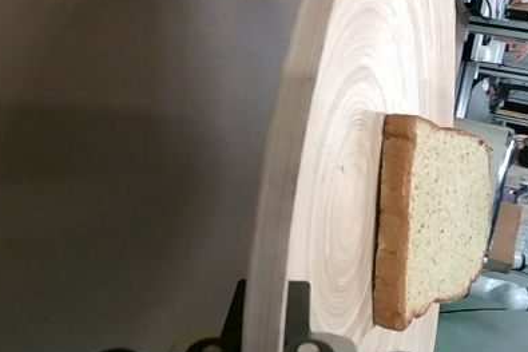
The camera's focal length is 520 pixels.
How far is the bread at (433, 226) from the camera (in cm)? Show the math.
Actual size ≈ 10.1 cm
Edges: (427, 310), (441, 127)
Size in the image = √((441 − 427)² + (310 − 127)²) = 184 px
Distance = focal length × actual size / size in the image = 520 × 10.1 / 184 = 28.5 cm
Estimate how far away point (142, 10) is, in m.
0.248
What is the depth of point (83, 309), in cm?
25.2
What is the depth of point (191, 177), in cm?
31.4
